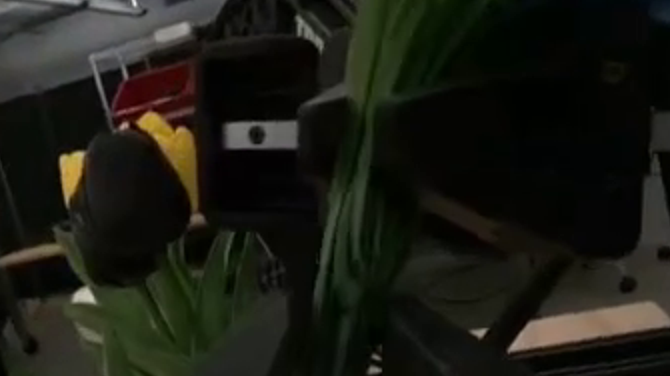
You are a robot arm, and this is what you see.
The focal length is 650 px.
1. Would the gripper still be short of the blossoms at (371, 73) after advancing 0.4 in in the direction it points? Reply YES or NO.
YES
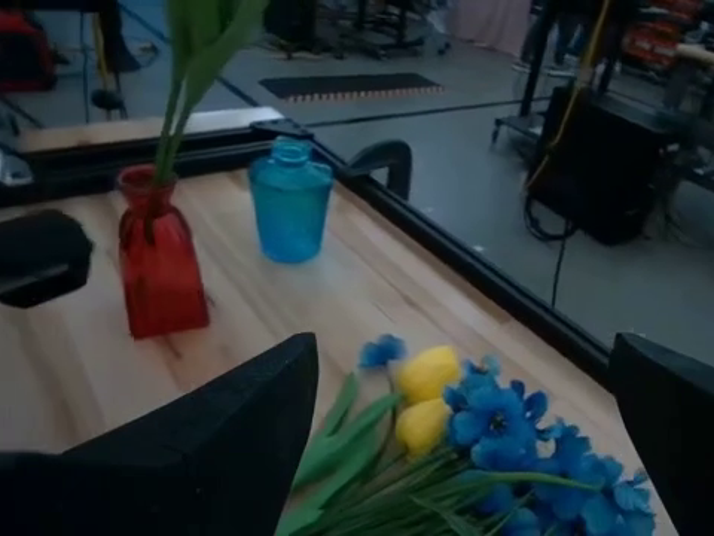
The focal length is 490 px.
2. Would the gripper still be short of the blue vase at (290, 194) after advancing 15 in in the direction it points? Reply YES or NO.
NO
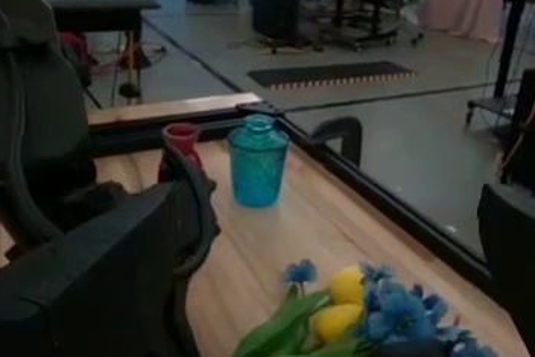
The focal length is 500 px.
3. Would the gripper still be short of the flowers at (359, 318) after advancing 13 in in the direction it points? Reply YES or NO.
NO
